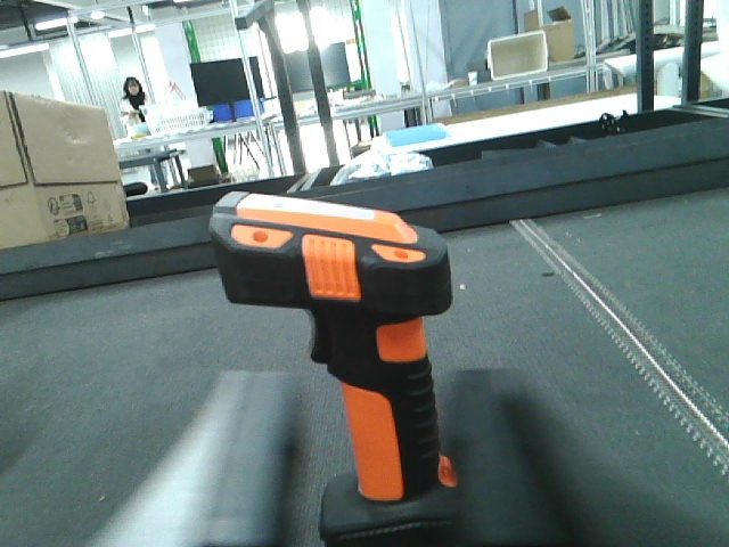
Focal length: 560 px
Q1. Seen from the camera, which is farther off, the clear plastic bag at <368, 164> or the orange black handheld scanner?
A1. That's the clear plastic bag.

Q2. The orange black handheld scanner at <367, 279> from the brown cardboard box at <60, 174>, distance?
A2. approx 84.5 centimetres

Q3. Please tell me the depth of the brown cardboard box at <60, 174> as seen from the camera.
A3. 90.6 centimetres or so.

